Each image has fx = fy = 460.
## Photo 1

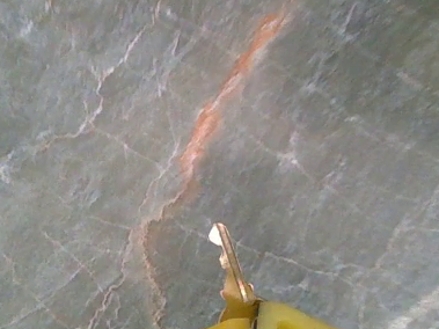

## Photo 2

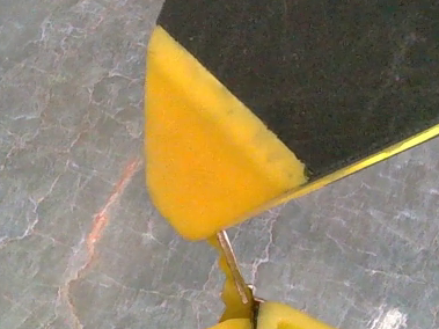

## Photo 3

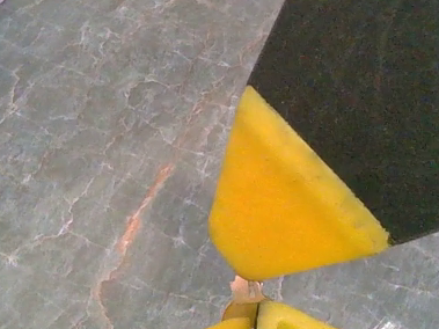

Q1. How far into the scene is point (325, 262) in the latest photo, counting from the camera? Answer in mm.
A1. about 76 millimeters

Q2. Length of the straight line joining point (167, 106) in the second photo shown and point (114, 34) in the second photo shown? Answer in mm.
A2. about 214 millimeters

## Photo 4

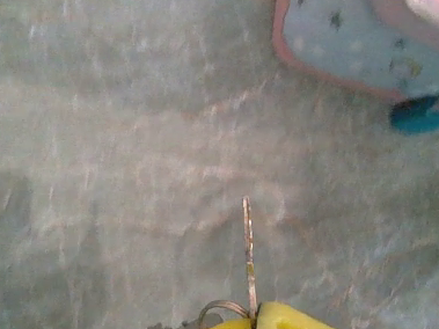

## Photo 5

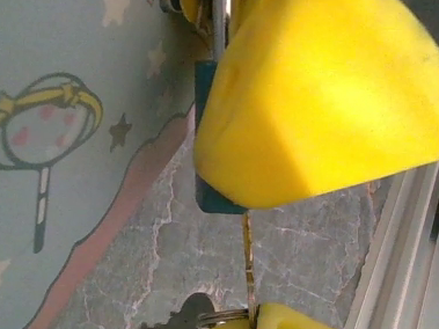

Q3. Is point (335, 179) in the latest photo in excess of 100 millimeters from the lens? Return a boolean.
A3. false

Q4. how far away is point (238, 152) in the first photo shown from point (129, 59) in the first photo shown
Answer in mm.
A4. about 40 millimeters

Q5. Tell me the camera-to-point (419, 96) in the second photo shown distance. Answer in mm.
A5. about 59 millimeters

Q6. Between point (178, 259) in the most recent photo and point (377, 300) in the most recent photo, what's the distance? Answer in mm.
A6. about 126 millimeters

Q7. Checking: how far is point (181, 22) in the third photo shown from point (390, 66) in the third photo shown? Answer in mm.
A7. about 237 millimeters

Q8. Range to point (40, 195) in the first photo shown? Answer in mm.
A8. about 127 millimeters

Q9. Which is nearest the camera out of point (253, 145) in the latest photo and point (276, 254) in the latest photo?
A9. point (253, 145) in the latest photo

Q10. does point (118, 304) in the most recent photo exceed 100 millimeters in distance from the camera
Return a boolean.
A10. true

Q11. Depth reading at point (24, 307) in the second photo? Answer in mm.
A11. about 214 millimeters

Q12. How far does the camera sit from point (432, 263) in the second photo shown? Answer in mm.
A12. about 259 millimeters

